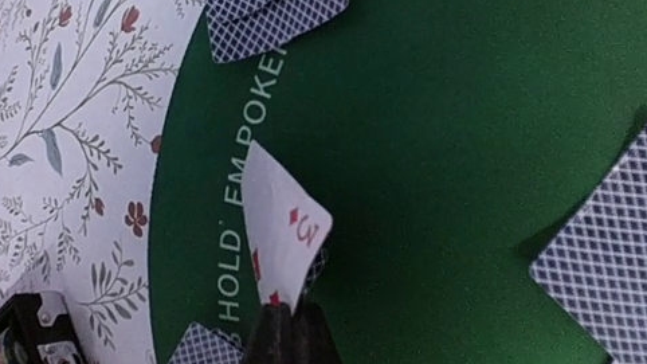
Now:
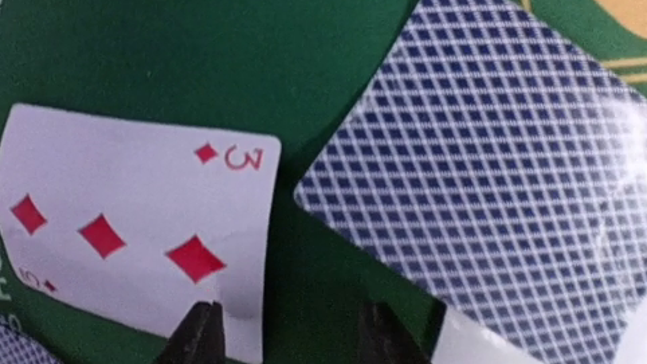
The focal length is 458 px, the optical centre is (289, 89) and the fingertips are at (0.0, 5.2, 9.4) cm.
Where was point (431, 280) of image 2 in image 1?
[609, 342]
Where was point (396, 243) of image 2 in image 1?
[591, 313]
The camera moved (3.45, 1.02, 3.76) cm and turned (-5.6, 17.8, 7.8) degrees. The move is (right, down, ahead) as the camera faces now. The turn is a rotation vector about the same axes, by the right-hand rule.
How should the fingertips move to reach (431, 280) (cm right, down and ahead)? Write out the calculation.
Match in image 1: (609, 342)
Lens distortion: too large to triangulate
Depth by eye ≈ 8.4 cm
Right of the camera ≈ 2.9 cm
Down from the camera ≈ 3.8 cm
From the fingertips = (right, down, depth) - fingertips = (2.9, 3.8, 8.4) - (0.0, 5.2, 9.4) = (2.9, -1.4, -1.0) cm
Between the fingers? maybe
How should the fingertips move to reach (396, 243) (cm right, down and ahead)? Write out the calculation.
Match in image 1: (591, 313)
Lens distortion: too large to triangulate
Depth by eye ≈ 8.7 cm
Right of the camera ≈ 2.2 cm
Down from the camera ≈ 3.1 cm
From the fingertips = (right, down, depth) - fingertips = (2.2, 3.1, 8.7) - (0.0, 5.2, 9.4) = (2.2, -2.1, -0.7) cm
Between the fingers? no
